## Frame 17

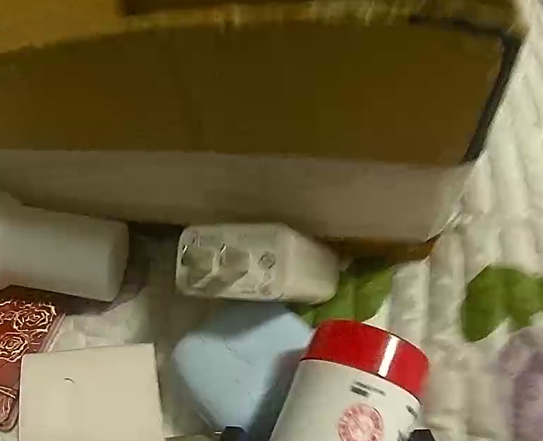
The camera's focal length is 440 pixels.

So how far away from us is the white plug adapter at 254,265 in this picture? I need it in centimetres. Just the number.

13.0

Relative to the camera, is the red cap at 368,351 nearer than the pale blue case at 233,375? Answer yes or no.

yes

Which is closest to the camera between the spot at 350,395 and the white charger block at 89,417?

spot at 350,395

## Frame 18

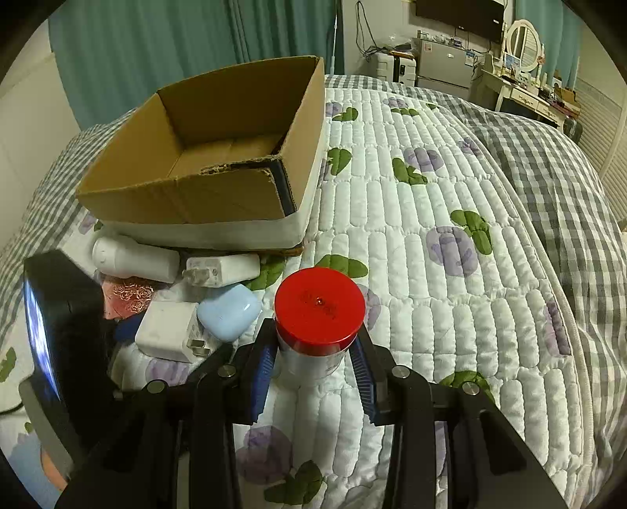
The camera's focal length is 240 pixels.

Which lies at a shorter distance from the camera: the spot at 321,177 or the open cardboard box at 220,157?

spot at 321,177

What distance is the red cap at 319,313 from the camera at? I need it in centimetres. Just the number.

8.9

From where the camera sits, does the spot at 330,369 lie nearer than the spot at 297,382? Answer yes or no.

yes

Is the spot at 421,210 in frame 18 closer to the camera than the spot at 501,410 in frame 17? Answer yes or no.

no

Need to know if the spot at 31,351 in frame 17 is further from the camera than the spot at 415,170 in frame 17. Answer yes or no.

yes

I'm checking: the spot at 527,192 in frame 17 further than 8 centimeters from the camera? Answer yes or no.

yes

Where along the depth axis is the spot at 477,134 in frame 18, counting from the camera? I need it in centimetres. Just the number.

23.2

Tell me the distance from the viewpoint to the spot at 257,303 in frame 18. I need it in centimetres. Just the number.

19.0

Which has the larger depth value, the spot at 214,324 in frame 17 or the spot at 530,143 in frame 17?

spot at 530,143 in frame 17

